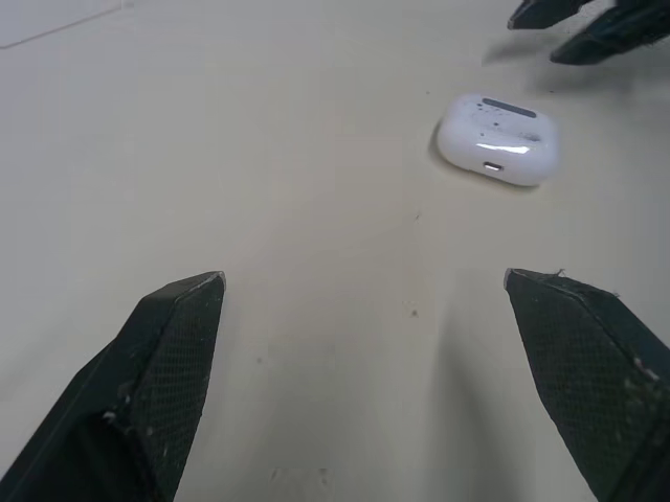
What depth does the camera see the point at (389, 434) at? 11.3 centimeters
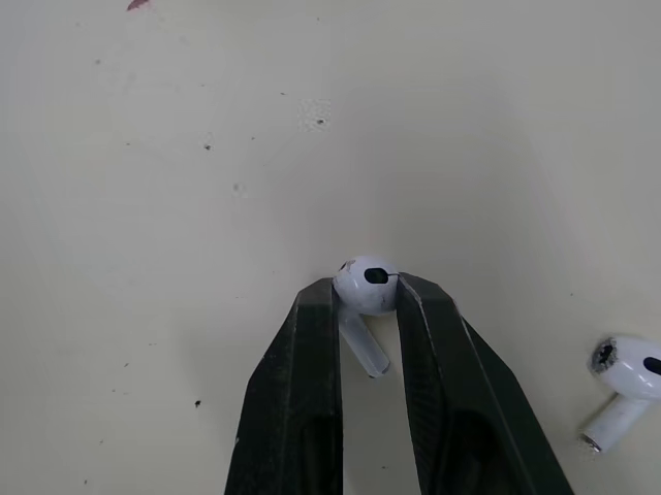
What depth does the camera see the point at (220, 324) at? 11.2 centimeters
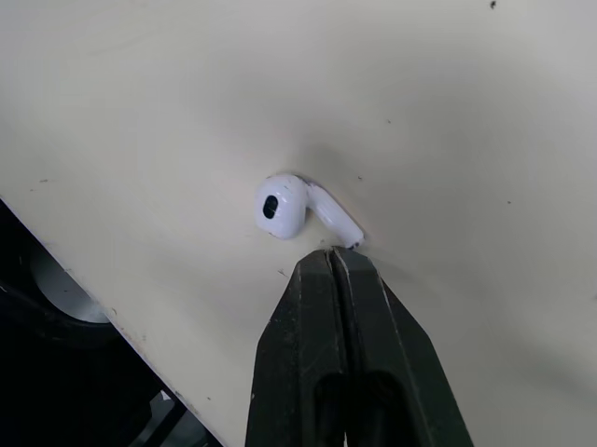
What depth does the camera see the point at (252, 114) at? 10.1 centimeters
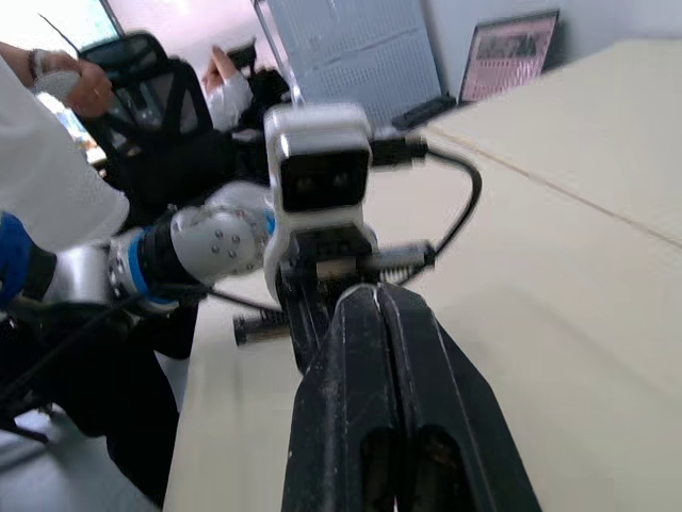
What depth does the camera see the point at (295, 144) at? 16.5 centimeters
